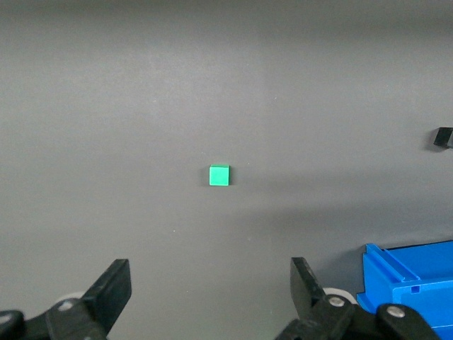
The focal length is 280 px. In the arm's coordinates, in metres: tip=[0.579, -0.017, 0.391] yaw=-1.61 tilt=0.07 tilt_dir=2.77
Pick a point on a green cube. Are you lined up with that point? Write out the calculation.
Green cube: at (220, 176)
Spot straight below the gripper: (228, 174)
Offset right in the image ≈ -0.016 m
Offset up in the image ≈ -0.004 m
Image right, in the arm's axes = (cos(yaw), sin(yaw)) = (cos(-1.61), sin(-1.61)) = (-0.039, -0.999)
Image up, in the arm's axes = (-sin(yaw), cos(yaw)) = (0.999, -0.039)
Move = offset right × image right + offset up × image up = -0.016 × (-0.039, -0.999) + (-0.004) × (0.999, -0.039) = (-0.003, 0.016) m
Target = tip + move = (0.579, -0.017) + (-0.003, 0.016) = (0.576, -0.001) m
Distance to move = √((-0.003)² + 0.016²) = 0.016 m
Lined up (within 0.02 m)? 0.016 < 0.02, so yes
